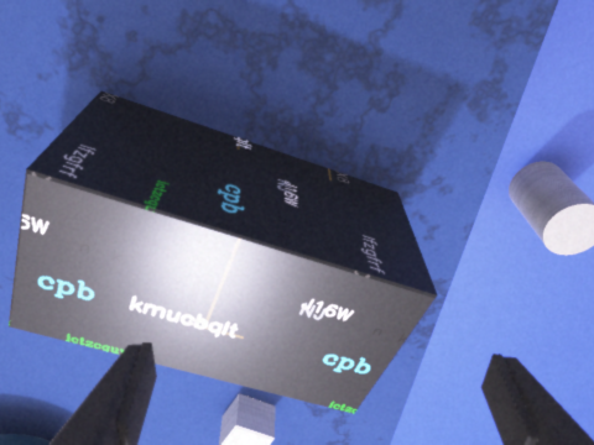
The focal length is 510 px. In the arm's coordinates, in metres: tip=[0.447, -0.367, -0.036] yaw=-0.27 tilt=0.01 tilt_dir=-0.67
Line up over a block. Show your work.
Block: at (248, 423)
Going straight down, the gripper lands at: (312, 262)
Offset right in the picture: about -0.024 m
Offset up in the picture: about -0.148 m
Picture right, in the arm's axes = (cos(yaw), sin(yaw)) = (cos(-0.27), sin(-0.27)) = (0.964, -0.267)
Picture up, in the arm's axes = (-sin(yaw), cos(yaw)) = (0.267, 0.964)
Move = offset right * picture right + offset up * picture up = -0.024 * (0.964, -0.267) + (-0.148) * (0.267, 0.964) = (-0.063, -0.136) m
New position = tip + move = (0.447, -0.367) + (-0.063, -0.136) = (0.384, -0.503) m
Length of the move = sqrt((-0.063)^2 + (-0.136)^2) = 0.150 m
Lined up before moving (within 0.02 m)? 0.150 >= 0.02, so no
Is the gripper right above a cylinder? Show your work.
Cylinder: at (557, 208)
Going straight down, the gripper lands at: (312, 262)
Offset right in the picture: about 0.093 m
Offset up in the picture: about -0.001 m
Picture right, in the arm's axes = (cos(yaw), sin(yaw)) = (cos(-0.27), sin(-0.27)) = (0.964, -0.267)
Picture up, in the arm's axes = (-sin(yaw), cos(yaw)) = (0.267, 0.964)
Move = offset right * picture right + offset up * picture up = 0.093 * (0.964, -0.267) + (-0.001) * (0.267, 0.964) = (0.089, -0.026) m
New position = tip + move = (0.447, -0.367) + (0.089, -0.026) = (0.536, -0.393) m
Length of the move = sqrt(0.089^2 + (-0.026)^2) = 0.093 m
Lined up (within 0.02 m)? 0.093 >= 0.02, so no
